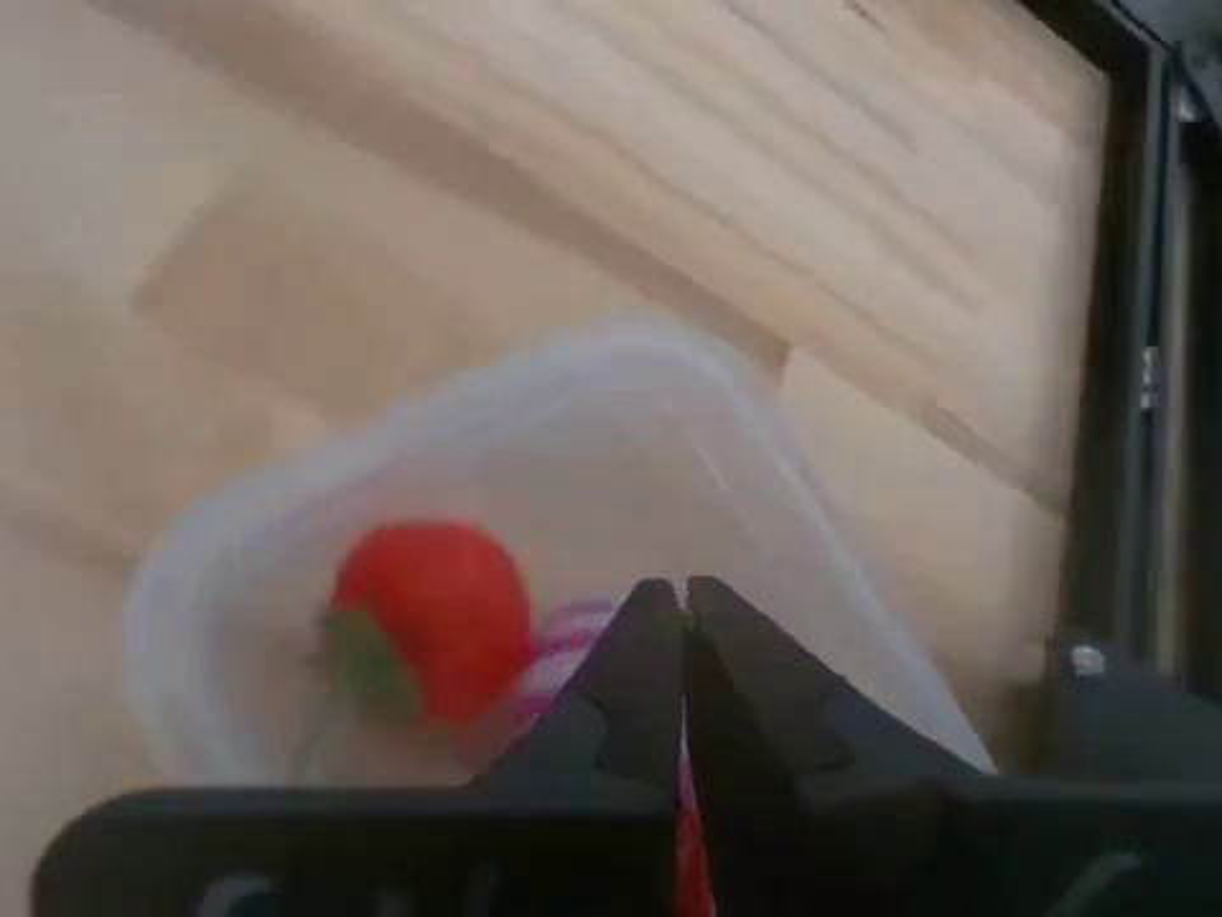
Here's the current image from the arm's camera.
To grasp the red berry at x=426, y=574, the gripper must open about 4.0 centimeters.
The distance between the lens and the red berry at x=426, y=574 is 15.5 centimeters.
